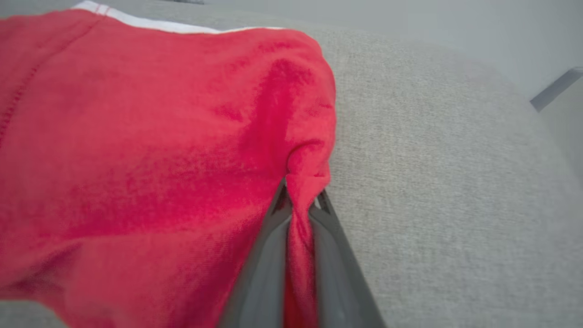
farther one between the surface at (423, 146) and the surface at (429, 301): the surface at (423, 146)
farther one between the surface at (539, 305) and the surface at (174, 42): the surface at (174, 42)
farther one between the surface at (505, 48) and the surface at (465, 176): the surface at (505, 48)
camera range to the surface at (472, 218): 12.8 cm
